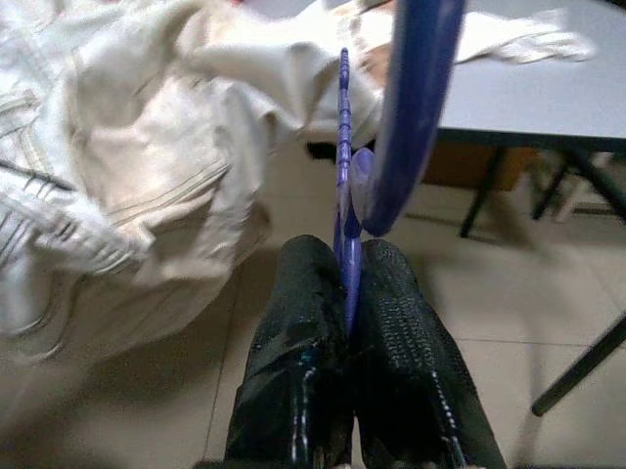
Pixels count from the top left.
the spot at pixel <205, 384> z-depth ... 87.7 cm.
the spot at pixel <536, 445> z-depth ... 81.9 cm.
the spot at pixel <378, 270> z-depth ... 7.5 cm.
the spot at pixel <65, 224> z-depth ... 21.4 cm.
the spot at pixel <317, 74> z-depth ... 31.7 cm.
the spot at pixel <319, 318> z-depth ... 6.2 cm.
